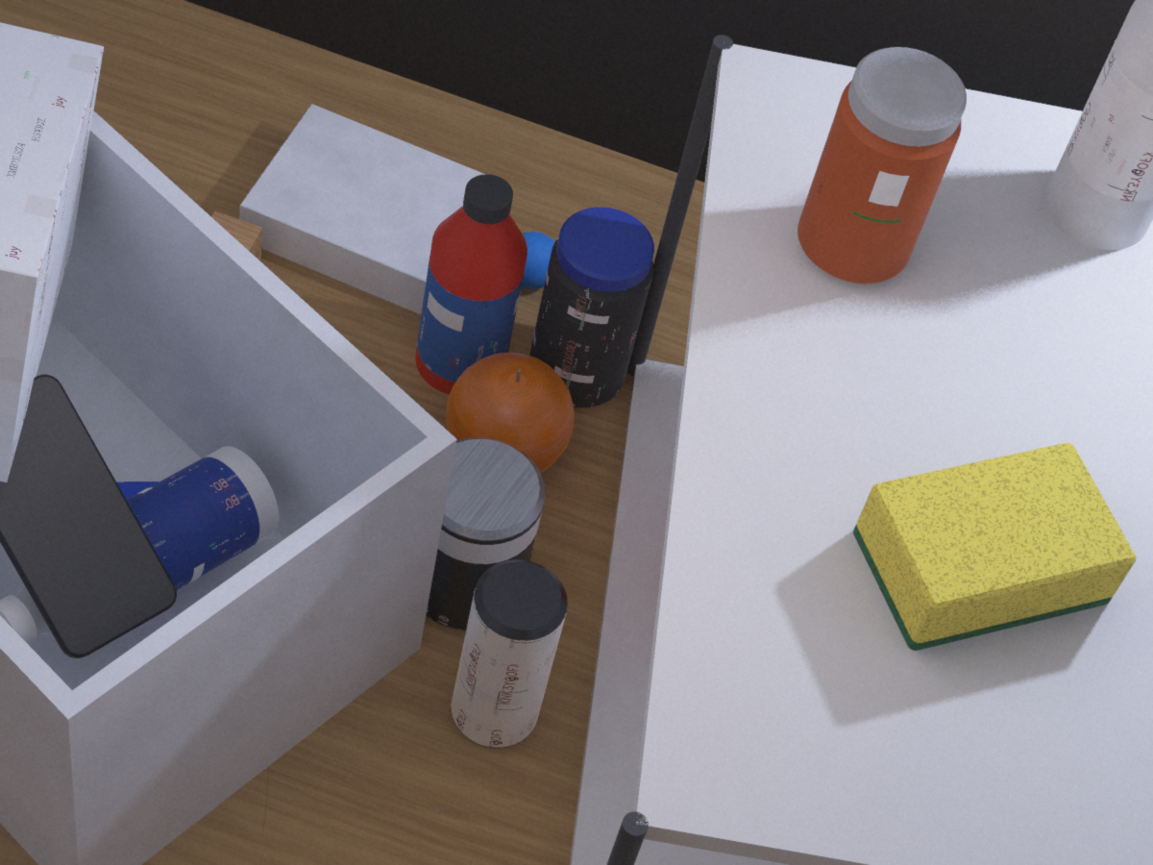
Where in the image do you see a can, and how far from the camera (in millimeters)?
(507,653), 1262 millimeters

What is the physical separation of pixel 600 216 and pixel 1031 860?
22.42 inches

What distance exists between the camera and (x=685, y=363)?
1162mm

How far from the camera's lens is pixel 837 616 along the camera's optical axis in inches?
42.28

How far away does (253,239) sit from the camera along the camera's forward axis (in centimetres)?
151.6

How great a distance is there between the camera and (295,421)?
131.7 centimetres

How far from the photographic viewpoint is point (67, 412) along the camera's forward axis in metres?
1.267

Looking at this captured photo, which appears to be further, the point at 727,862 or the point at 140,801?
the point at 727,862

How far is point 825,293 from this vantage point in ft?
3.919

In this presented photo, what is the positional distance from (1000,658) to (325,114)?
2.372 feet

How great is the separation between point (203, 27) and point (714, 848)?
0.897m

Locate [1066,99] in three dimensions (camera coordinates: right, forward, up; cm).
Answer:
(36.7, 168.9, 24.9)

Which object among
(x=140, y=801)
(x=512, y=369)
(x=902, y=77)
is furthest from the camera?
(x=512, y=369)

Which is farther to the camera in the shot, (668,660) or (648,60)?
(648,60)

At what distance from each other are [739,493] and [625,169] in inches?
23.24

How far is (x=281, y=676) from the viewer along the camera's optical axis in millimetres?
1248

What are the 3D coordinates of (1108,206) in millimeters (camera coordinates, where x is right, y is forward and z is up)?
(287, 1217, 122)

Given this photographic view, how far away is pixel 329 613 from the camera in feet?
4.069
